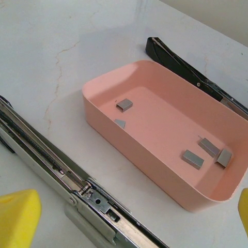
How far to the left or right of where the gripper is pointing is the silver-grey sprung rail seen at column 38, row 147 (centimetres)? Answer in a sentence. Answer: Compared with the fingertips, the silver-grey sprung rail seen at column 38, row 147 sits off to the side by 8.7 cm left.
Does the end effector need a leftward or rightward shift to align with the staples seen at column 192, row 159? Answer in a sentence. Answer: Relative to my fingers, the staples seen at column 192, row 159 is on my right.
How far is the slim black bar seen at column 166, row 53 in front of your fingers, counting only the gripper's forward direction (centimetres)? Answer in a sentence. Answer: Ignoring sideways offset, the slim black bar seen at column 166, row 53 is ahead of the fingertips along the gripper's pointing direction by 30.2 cm.
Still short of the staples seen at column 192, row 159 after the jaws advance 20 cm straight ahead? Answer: no
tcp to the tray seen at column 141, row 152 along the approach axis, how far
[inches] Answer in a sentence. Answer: The forward offset of the tray seen at column 141, row 152 from the gripper's fingertips along the approach axis is 3.5 in.
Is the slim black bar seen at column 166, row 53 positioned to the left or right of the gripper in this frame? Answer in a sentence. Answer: Aligning the TCP with the slim black bar seen at column 166, row 53 requires a shift to the right.
